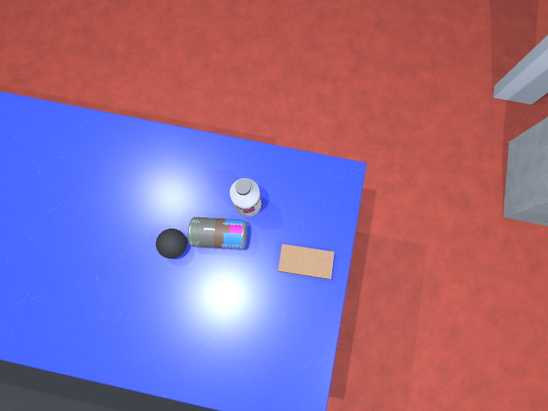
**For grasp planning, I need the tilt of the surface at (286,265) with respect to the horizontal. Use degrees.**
approximately 0 degrees

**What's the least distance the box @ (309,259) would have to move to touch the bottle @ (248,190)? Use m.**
approximately 0.094 m

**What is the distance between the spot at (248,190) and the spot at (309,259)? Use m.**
approximately 0.217 m

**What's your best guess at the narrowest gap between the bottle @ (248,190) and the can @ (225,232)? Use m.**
approximately 0.014 m

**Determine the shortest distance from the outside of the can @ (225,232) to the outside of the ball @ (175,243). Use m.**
approximately 0.007 m

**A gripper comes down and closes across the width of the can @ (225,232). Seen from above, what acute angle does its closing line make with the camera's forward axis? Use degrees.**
approximately 3 degrees

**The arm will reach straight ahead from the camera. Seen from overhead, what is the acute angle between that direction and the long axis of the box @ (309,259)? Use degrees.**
approximately 80 degrees

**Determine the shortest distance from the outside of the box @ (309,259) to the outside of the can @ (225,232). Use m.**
approximately 0.080 m

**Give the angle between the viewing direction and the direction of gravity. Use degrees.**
approximately 13 degrees

